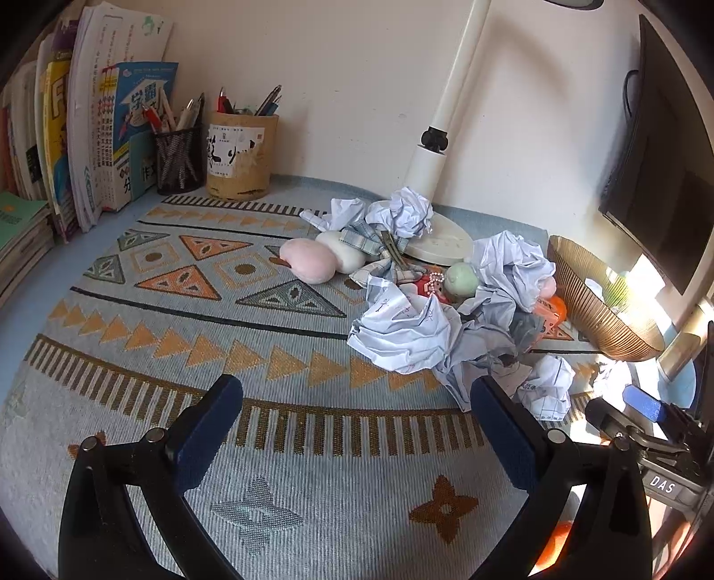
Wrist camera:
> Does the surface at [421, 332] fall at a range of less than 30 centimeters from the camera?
Yes.
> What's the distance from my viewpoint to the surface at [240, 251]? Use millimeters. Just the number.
249
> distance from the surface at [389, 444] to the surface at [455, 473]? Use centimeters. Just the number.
4.6
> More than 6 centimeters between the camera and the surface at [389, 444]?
Yes.
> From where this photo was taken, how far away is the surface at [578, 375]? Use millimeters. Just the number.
220
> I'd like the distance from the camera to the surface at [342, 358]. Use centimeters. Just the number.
18.4
